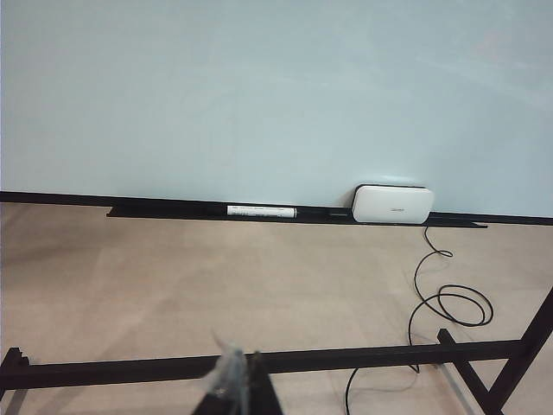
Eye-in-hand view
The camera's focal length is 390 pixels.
Question: How far off is the point at <362, 120> from the point at <538, 257>, in feet?
Answer: 6 ft

Question: How far off is the whiteboard seen at <259, 87> from the black frame bar seen at <130, 367>, in feet?
Answer: 2 ft

Question: How far off is the point at <367, 341> from the point at <387, 190>, in feet?
Answer: 3 ft

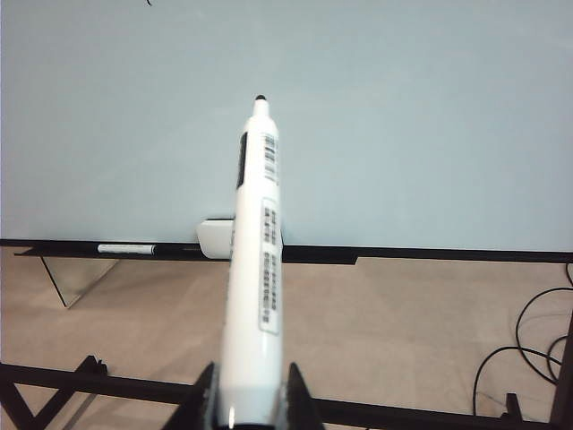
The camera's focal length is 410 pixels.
Question: How far off is the point at <312, 354> from the pen seen at <255, 270>, in feet?
Answer: 4 ft

Question: How far off is the point at <294, 321> from the point at <119, 271>, in feet?
Answer: 3 ft

Question: How far off is the point at <156, 25> from the point at <22, 374>, in feet?
Answer: 3 ft

